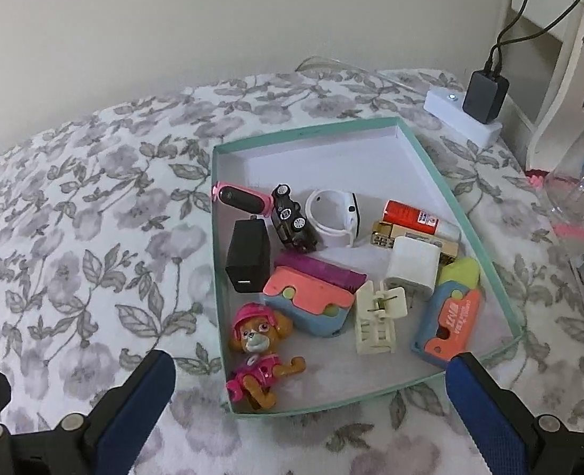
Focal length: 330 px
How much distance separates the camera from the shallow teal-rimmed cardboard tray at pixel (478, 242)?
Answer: 26.0 centimeters
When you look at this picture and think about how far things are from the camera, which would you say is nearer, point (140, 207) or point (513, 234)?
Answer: point (513, 234)
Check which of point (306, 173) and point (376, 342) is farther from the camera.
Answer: point (306, 173)
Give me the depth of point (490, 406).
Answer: 6.9 centimeters
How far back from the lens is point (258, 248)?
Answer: 25.9 centimeters
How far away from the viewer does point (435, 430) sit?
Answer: 19.8 centimeters
